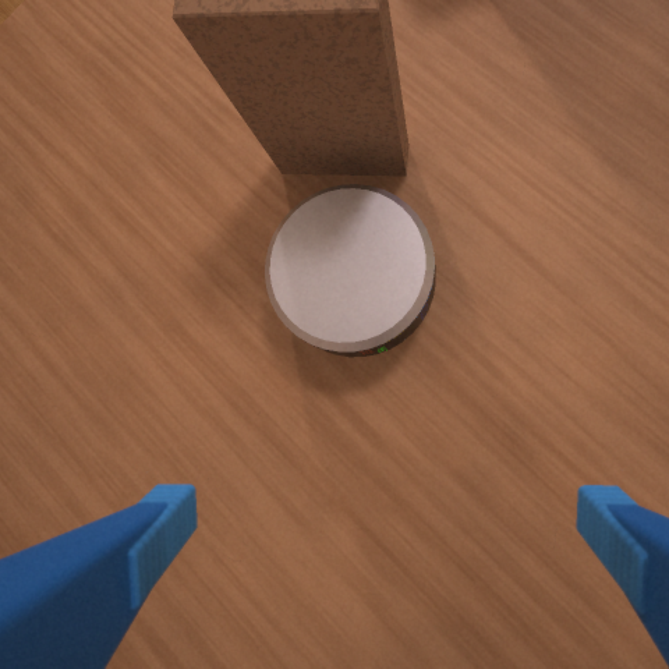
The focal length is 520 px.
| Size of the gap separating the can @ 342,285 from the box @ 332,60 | 1.8 cm |
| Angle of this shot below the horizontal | 75 degrees |
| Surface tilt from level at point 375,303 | 0 degrees |
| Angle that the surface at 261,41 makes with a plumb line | 0 degrees |
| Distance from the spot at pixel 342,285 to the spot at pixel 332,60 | 9.7 cm |
